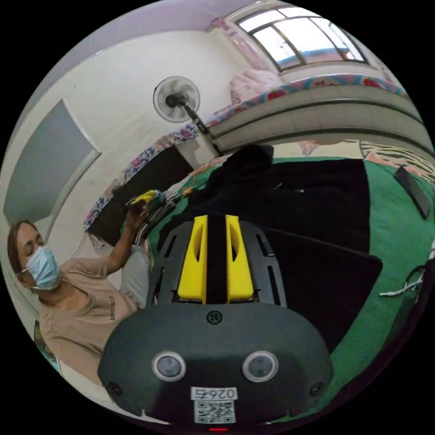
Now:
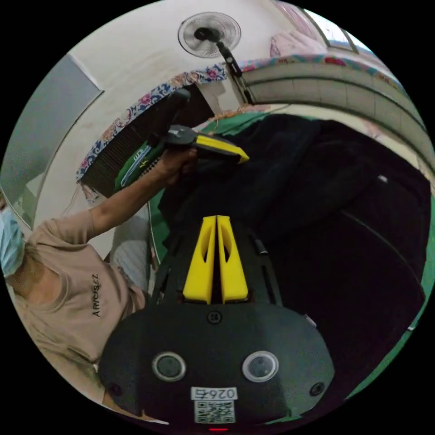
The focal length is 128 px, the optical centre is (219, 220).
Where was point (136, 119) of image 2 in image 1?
[131, 180]
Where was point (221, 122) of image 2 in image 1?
[197, 177]
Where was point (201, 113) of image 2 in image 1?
[183, 170]
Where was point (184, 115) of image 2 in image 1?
[169, 173]
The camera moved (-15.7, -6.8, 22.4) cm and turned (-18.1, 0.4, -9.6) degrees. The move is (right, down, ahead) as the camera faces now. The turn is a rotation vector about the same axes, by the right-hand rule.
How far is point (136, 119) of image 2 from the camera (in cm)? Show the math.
Same point in image 1: (131, 180)
Lens distortion: too large to triangulate
Depth ≈ 92.7 cm
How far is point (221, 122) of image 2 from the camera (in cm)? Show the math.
Same point in image 1: (197, 177)
Lens distortion: too large to triangulate
Depth ≈ 89.5 cm
